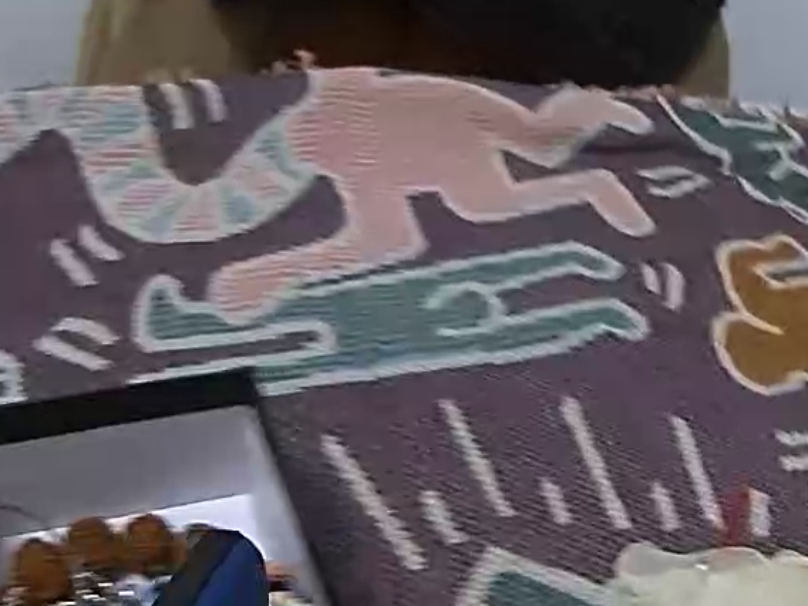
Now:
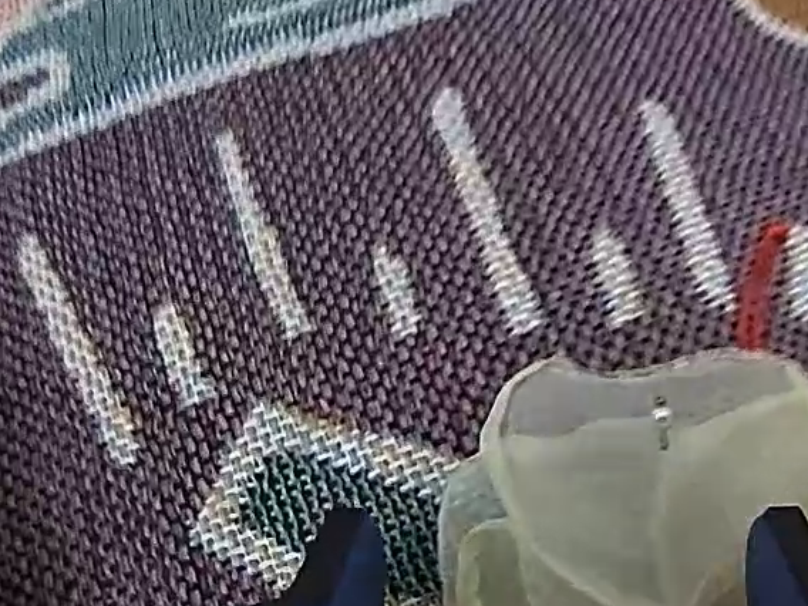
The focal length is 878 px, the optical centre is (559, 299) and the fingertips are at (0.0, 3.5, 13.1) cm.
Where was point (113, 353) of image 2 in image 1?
[400, 511]
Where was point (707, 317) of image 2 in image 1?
[711, 531]
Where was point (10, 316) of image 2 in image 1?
[326, 480]
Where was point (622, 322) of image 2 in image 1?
[670, 529]
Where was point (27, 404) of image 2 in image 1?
[347, 530]
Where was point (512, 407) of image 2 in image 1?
[628, 562]
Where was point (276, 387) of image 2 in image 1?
[500, 540]
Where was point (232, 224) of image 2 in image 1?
[461, 452]
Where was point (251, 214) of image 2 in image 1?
[471, 449]
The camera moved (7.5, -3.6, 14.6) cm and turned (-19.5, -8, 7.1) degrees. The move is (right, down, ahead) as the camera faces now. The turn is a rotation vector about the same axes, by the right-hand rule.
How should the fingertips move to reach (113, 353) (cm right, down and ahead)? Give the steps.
Same point in image 1: (400, 511)
Lens distortion: too large to triangulate
Estimated depth ≈ 15.1 cm
Right of the camera ≈ -8.5 cm
Down from the camera ≈ 1.0 cm
From the fingertips = (right, down, depth) − fingertips = (-8.5, 1.0, 15.1) − (0.0, 3.5, 13.1) = (-8.5, -2.5, 2.0) cm
Would closing now pinch that exact spot? no
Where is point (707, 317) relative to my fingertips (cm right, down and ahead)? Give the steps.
Same point in image 1: (711, 531)
Lens distortion: small
Without the rotation = (711, 531) rotated by (19.5, 8, -7.1) degrees = (846, 201)
Shift in x = 846 − 707 = 139 px
Pixels from centre = 846 − 559 = 287 px
Depth = (focal length × move right − pixels from centre × move ahead) ÷ shift = (878 × 7.5 − 287 × 14.6) ÷ 139 = (6585 − 4190.2) ÷ 139 = 2394.8 ÷ 139 = 17.2 cm
Right of the camera = (x − centre x) × depth ÷ focal length = (707 − 559) × 17.2 ÷ 878 = 2.9 cm
Down from the camera = (y − centre y) × depth ÷ focal length = (317 − 299) × 17.2 ÷ 878 = 0.4 cm
From the fingertips = (right, down, depth) − fingertips = (2.9, 0.4, 17.2) − (0.0, 3.5, 13.1) = (2.9, -3.1, 4.1) cm
Would closing now pinch that exact spot? no
